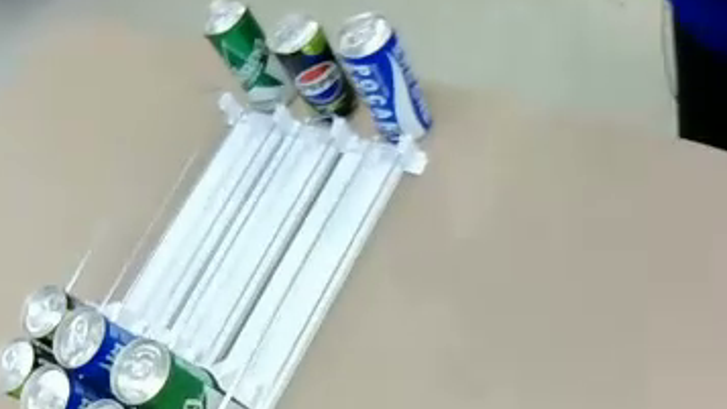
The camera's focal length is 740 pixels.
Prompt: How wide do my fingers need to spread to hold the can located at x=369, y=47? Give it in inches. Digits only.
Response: 1.9

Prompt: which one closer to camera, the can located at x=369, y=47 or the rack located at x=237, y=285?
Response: can

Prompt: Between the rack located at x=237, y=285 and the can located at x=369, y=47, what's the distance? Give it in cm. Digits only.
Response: 25.3

